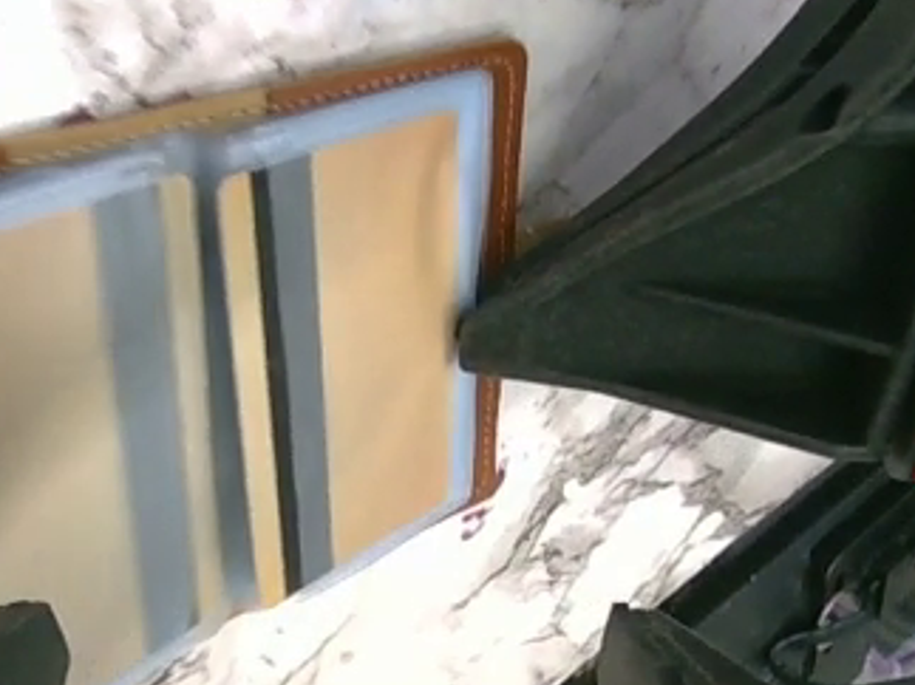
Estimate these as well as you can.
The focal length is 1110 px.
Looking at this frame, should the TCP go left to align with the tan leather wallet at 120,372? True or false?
true
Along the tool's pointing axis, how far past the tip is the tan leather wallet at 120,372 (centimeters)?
about 4.6 centimeters
